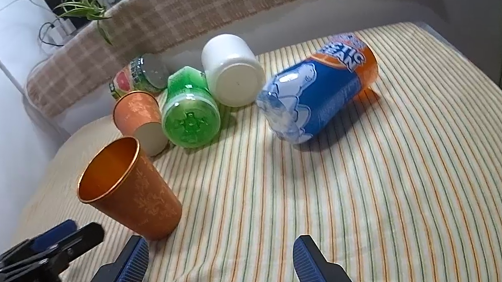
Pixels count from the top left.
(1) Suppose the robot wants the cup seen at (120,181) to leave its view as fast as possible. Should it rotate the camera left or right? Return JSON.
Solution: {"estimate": "right"}
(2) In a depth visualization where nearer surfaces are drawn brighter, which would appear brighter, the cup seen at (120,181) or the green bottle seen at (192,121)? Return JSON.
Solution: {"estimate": "the cup"}
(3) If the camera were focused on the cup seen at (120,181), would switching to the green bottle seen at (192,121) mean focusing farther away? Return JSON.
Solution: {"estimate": "yes"}
